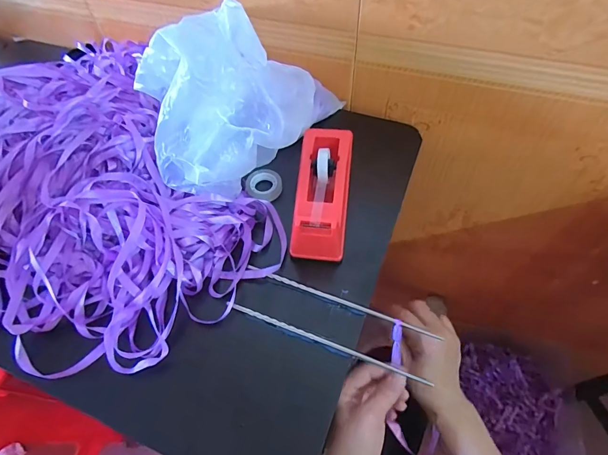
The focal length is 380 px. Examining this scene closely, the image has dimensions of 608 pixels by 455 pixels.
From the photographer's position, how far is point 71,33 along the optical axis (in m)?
0.864

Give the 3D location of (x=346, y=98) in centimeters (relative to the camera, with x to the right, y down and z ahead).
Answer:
(6.4, -20.0, 59.3)

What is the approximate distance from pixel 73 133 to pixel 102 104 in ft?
0.195

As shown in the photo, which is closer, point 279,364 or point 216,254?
point 279,364

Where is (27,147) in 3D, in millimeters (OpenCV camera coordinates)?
(-330, -95, 435)

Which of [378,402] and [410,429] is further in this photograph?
[410,429]

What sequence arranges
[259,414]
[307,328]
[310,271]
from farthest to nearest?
[310,271] > [307,328] > [259,414]

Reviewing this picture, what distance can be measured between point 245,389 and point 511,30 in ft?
1.596

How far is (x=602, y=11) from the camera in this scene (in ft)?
1.340

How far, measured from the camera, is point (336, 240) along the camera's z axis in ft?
1.350

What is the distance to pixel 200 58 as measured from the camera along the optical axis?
1.221 ft

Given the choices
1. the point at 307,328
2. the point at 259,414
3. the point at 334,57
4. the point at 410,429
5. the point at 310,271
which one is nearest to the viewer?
the point at 259,414

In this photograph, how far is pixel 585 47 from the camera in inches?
17.21

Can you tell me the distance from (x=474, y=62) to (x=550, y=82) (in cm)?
9.2

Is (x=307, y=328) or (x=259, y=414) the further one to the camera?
(x=307, y=328)

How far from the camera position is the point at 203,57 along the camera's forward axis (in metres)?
0.373

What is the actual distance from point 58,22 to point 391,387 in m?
1.016

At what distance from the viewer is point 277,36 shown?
56.1cm

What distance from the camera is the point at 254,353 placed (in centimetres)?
38.5

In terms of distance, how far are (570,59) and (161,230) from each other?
500 millimetres

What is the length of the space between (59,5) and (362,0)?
2.472 feet

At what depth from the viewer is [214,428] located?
1.155ft

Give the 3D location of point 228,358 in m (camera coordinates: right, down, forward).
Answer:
(-0.079, 0.136, 0.385)
